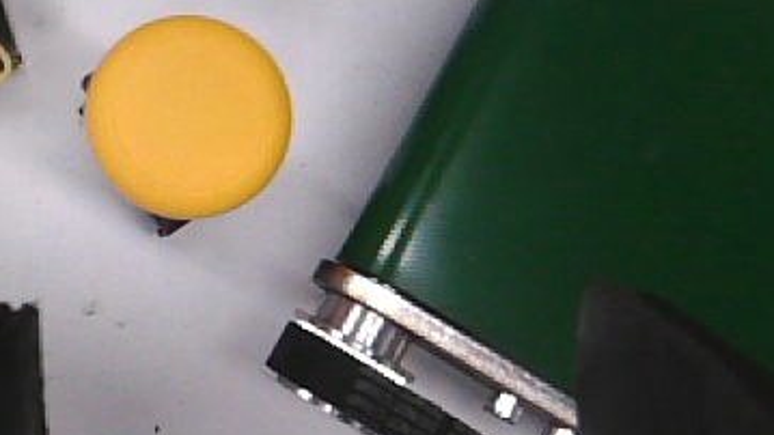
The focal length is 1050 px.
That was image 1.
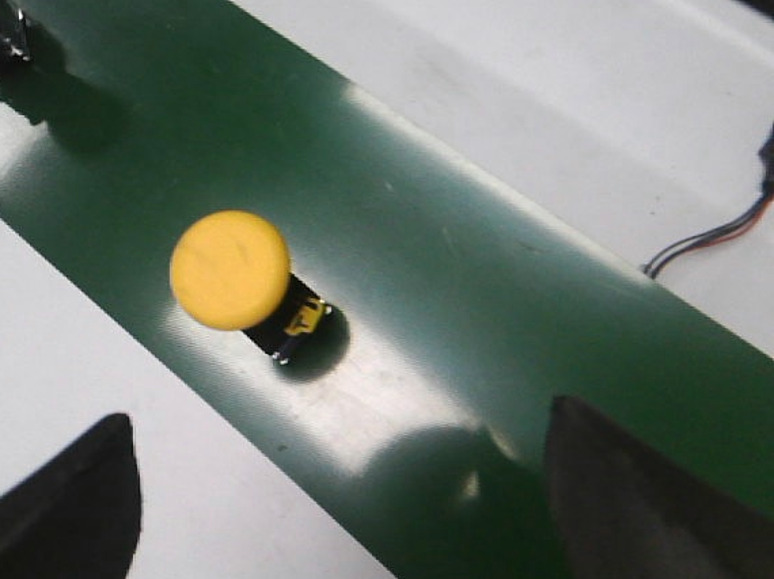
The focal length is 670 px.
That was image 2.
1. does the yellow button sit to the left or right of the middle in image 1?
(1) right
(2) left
2
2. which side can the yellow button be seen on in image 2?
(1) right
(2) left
2
